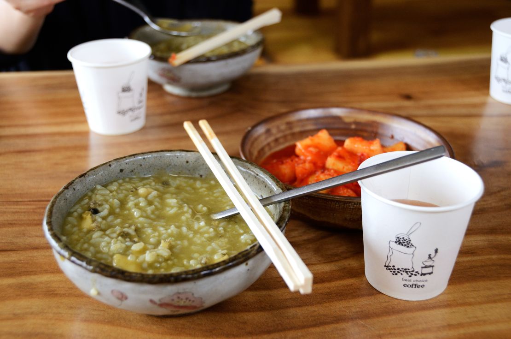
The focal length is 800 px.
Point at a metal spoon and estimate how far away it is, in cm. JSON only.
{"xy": [347, 179], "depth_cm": 47.0}
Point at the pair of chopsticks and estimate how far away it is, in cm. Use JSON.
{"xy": [253, 215], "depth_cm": 46.8}
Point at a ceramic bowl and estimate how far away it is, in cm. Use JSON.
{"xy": [170, 283], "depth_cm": 42.8}
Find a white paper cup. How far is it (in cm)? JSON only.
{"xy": [413, 228], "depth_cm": 45.6}
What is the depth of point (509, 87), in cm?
76.1
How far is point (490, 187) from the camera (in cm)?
60.8
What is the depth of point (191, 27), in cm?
87.1
